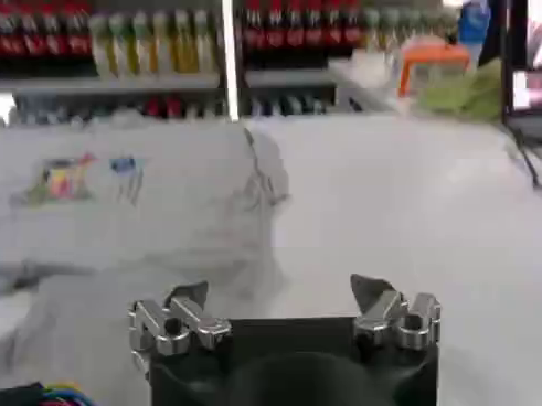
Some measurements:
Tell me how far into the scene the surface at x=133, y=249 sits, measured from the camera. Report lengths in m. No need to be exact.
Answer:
~0.32 m
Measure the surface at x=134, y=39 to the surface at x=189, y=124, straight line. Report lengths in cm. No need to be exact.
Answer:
~84 cm
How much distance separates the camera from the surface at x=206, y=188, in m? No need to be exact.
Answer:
~0.40 m
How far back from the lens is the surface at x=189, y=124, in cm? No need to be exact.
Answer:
~55 cm
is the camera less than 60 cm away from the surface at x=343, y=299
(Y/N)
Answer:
Y
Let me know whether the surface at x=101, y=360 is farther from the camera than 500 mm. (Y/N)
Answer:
N
